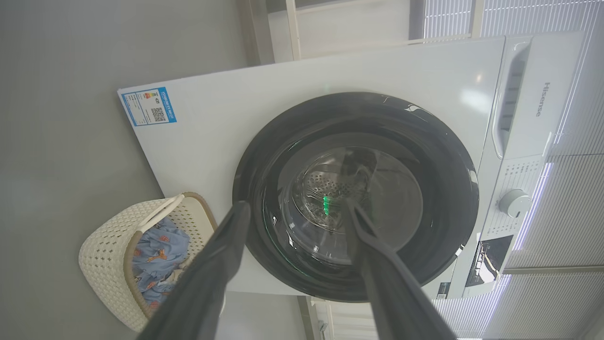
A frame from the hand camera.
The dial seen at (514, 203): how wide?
~51 mm
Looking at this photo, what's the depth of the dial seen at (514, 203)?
~412 mm
